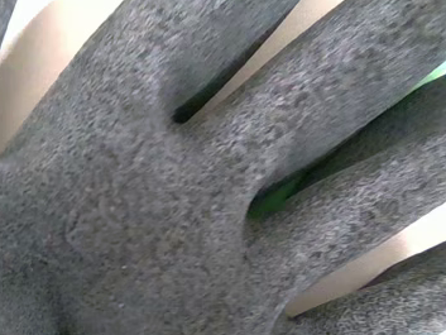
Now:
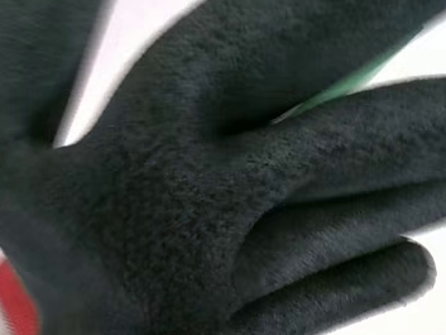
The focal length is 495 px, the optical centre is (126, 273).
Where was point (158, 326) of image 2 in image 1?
moved
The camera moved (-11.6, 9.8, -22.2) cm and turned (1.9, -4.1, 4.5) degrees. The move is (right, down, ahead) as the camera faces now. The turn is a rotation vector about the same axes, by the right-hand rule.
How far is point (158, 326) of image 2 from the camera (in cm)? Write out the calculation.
Match in image 1: it moved, so can't triangulate
Estimated depth: about 10.5 cm
